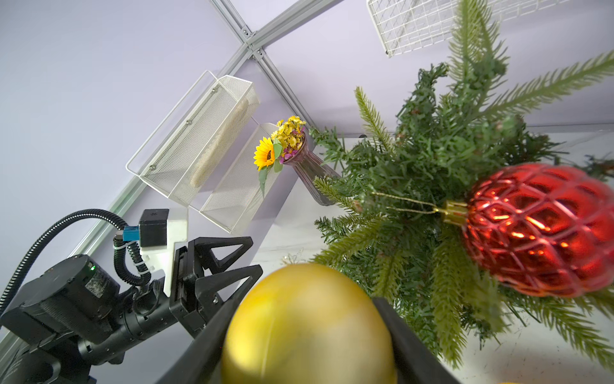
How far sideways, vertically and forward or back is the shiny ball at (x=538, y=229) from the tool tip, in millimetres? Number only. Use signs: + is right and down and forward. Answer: [+90, -37, +6]
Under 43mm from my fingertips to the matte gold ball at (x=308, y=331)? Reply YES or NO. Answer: YES
